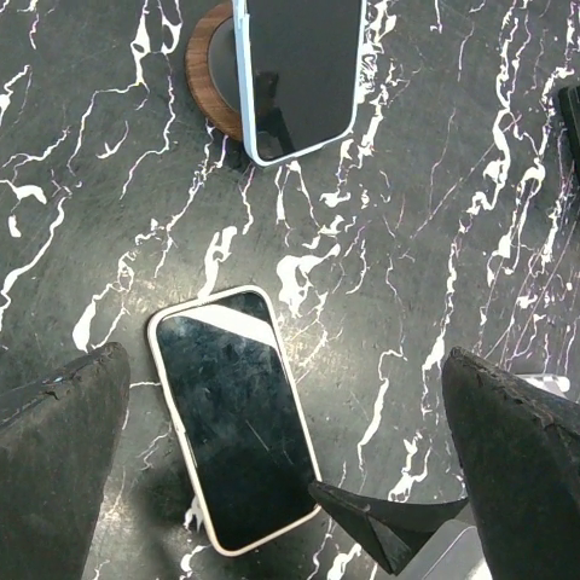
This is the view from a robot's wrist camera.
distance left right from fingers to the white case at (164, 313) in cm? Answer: Roughly 7.1 cm left.
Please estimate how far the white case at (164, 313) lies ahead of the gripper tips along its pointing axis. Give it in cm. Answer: About 10.1 cm, forward only.
